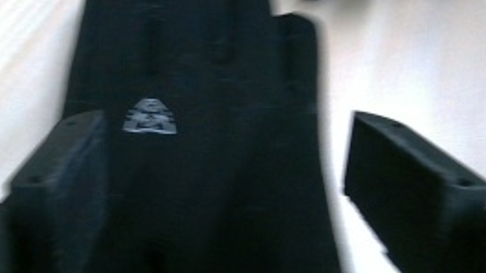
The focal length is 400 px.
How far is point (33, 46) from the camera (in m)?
0.182
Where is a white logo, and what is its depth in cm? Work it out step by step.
Position in the image: (151, 118)
Endpoints: (127, 116), (173, 116)
Size in pixels = 173 - 127 = 46 px
Real size ≈ 1.9 cm
Depth = focal length * real size / size in pixels = 400 * 1.9 / 46 = 16.5 cm
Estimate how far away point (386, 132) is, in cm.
8.6
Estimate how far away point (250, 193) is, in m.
0.157
